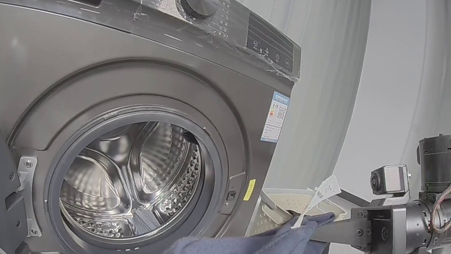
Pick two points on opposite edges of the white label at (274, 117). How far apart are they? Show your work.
True size ≈ 11.3 cm
Edge pixels: (268, 141), (282, 94)
Size in pixels = sqrt((282 - 268)^2 + (141 - 94)^2) = 49 px
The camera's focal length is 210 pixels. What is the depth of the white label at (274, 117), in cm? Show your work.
Distance = focal length * true size / size in pixels = 210 * 11.3 / 49 = 48.4 cm
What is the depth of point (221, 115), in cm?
38.7
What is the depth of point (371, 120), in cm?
195.1
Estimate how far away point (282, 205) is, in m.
0.97
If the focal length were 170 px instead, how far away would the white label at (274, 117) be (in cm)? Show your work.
Distance = focal length * true size / size in pixels = 170 * 11.3 / 49 = 39.2 cm
